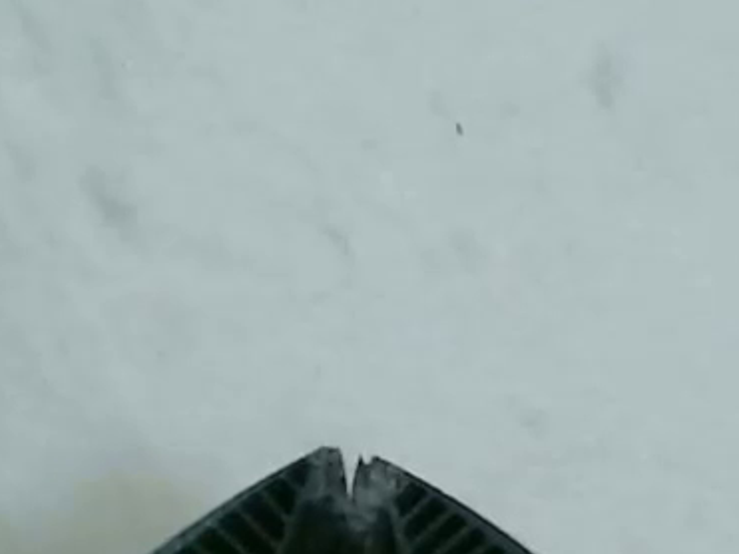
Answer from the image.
pixel (48, 473) depth estimate	7.9 inches
pixel (449, 435) depth estimate	8.6 inches
pixel (401, 256) depth estimate	9.0 inches
